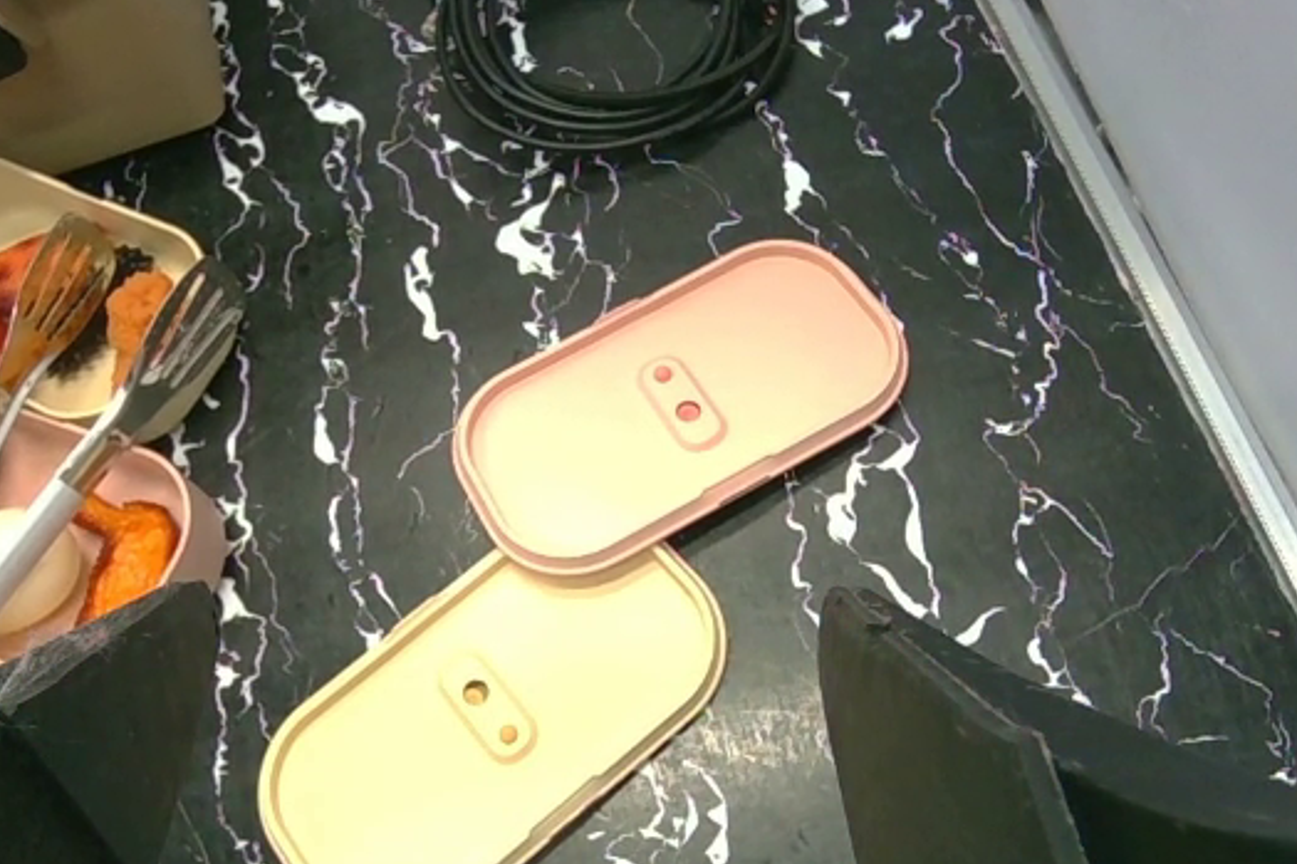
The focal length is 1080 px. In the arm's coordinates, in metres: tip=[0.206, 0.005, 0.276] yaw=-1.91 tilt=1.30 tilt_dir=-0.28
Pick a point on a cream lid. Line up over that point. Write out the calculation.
Cream lid: at (491, 734)
Where the gripper would land: (689, 825)
Gap right in the image ≈ -0.071 m
Gap up in the image ≈ 0.034 m
Image right, in the arm's axes = (cos(yaw), sin(yaw)) = (cos(-1.91), sin(-1.91)) = (-0.333, -0.943)
Image up, in the arm's axes = (-sin(yaw), cos(yaw)) = (0.943, -0.333)
Move = gap right · image right + gap up · image up = -0.071 · (-0.333, -0.943) + 0.034 · (0.943, -0.333) = (0.056, 0.056) m
Target = tip + move = (0.206, 0.005) + (0.056, 0.056) = (0.262, 0.061) m
Length of the move = √(0.056² + 0.056²) = 0.079 m
Lined up before moving (within 0.02 m)? 0.079 ≥ 0.02, so no
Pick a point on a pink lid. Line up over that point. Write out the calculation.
Pink lid: at (676, 402)
Where the gripper would land: (689, 825)
Gap right in the image ≈ 0.005 m
Gap up in the image ≈ 0.165 m
Image right, in the arm's axes = (cos(yaw), sin(yaw)) = (cos(-1.91), sin(-1.91)) = (-0.333, -0.943)
Image up, in the arm's axes = (-sin(yaw), cos(yaw)) = (0.943, -0.333)
Move = gap right · image right + gap up · image up = 0.005 · (-0.333, -0.943) + 0.165 · (0.943, -0.333) = (0.154, -0.060) m
Target = tip + move = (0.206, 0.005) + (0.154, -0.060) = (0.360, -0.055) m
Length of the move = √(0.154² + (-0.060)²) = 0.165 m
Lined up before moving (within 0.02 m)? 0.165 ≥ 0.02, so no
